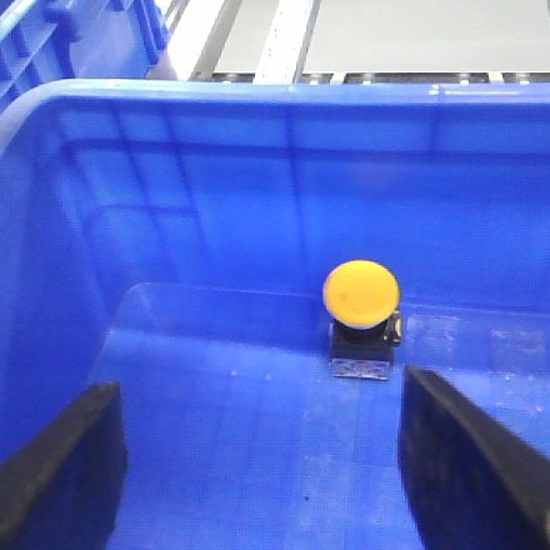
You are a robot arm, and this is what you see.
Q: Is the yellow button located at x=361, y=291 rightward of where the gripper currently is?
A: Yes
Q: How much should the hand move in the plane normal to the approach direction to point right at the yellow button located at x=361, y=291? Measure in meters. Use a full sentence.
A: In the tool frame, pointing the fingers straight at the yellow button located at x=361, y=291 calls for a shift of 0.054 meters to the right and 0.053 meters down.
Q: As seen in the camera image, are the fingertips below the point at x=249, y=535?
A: No.
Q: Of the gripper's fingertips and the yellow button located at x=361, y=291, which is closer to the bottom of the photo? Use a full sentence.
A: The gripper's fingertips are closer to the bottom edge than the yellow button located at x=361, y=291.
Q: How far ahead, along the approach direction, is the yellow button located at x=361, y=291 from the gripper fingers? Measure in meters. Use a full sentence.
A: Along the gripper's pointing direction, the yellow button located at x=361, y=291 lies ahead of the fingertips by 0.178 meters.
